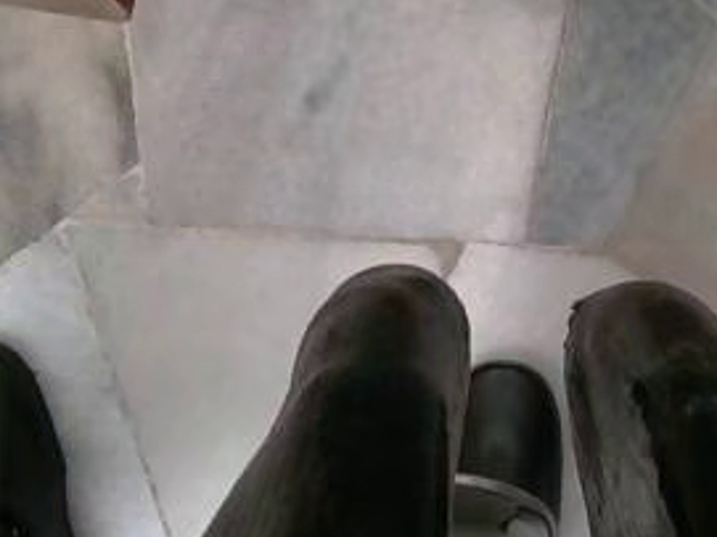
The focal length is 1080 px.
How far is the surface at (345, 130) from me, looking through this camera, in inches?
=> About 26.2 inches from the camera.
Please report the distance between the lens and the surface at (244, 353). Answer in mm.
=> Its depth is about 675 millimeters.
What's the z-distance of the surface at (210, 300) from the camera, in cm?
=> Roughly 67.8 centimeters.
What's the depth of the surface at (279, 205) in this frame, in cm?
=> Around 67.2 centimeters.
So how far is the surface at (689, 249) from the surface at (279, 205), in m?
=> ~0.255 meters
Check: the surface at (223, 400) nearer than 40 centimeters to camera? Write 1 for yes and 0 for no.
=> 0
